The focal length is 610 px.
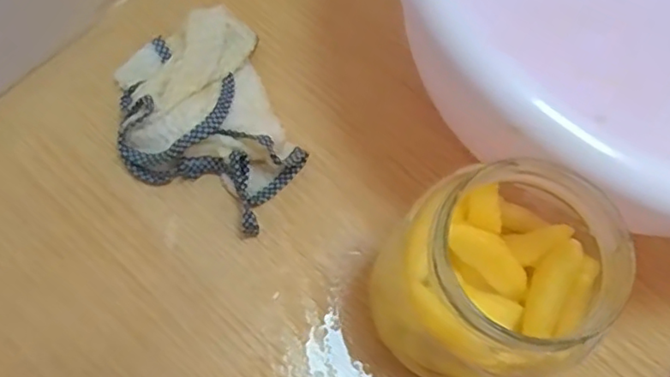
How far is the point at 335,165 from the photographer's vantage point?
34.7 centimetres

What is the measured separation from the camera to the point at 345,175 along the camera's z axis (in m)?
0.346

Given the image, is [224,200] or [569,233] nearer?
[569,233]

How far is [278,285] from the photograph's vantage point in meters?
0.319

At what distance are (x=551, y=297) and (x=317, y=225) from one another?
129 mm

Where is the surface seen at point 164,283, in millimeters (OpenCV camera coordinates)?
(-89, 49, 310)

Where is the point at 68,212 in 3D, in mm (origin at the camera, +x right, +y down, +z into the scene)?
(-144, 13, 319)

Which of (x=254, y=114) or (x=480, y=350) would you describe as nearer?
(x=480, y=350)

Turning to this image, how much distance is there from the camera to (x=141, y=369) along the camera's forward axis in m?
0.291

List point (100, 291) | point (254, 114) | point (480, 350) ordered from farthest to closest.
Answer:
point (254, 114), point (100, 291), point (480, 350)

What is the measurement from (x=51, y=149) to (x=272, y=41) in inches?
5.54

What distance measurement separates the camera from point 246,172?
31.8 cm

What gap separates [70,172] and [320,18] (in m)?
0.175

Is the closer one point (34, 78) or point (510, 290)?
point (510, 290)

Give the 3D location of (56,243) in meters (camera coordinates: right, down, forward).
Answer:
(-0.148, 0.029, 0.311)

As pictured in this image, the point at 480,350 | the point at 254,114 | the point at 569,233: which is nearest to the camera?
the point at 480,350

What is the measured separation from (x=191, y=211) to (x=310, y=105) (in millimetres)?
92

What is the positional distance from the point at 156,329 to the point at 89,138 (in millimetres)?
115

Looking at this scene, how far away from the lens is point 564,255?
251mm

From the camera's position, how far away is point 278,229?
330mm

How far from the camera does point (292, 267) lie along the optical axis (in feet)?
1.064

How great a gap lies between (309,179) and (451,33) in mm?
122

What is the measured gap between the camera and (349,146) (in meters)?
0.351
